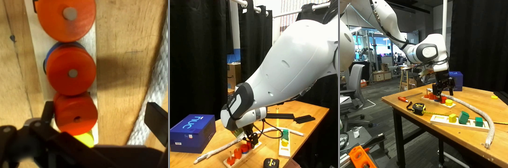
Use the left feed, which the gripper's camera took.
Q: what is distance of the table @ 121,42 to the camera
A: Approximately 16.8 cm.
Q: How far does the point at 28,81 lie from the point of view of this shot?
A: Estimated at 16.2 cm.
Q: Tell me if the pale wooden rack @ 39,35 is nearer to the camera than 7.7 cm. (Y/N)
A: N.
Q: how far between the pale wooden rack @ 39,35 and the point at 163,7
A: Roughly 11.4 cm in a straight line.
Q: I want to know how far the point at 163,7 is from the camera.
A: It's 16.2 cm away.
